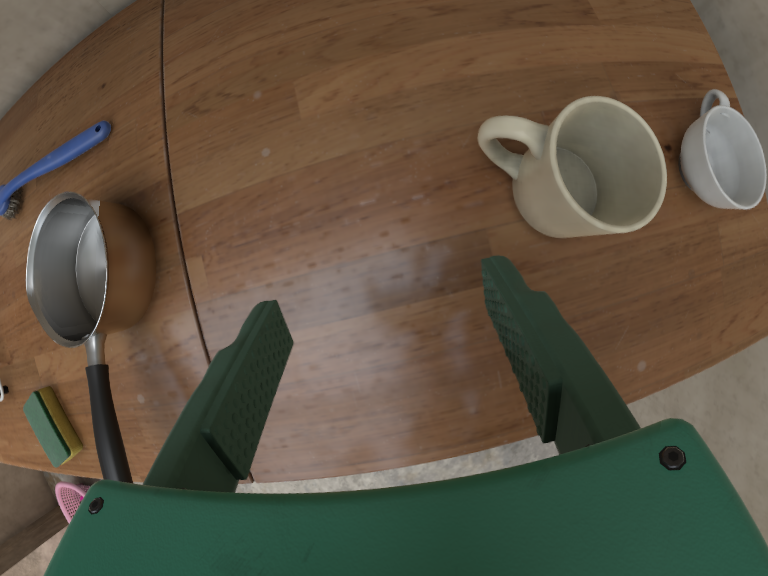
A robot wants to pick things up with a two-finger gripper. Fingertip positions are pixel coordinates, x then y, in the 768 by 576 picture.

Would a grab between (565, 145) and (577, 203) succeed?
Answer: No

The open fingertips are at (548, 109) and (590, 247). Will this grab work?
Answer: Yes

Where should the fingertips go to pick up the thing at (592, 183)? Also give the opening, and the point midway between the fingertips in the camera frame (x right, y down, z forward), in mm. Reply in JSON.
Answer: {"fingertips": [[554, 107], [585, 246]], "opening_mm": 90, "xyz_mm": [115, -70, 198]}

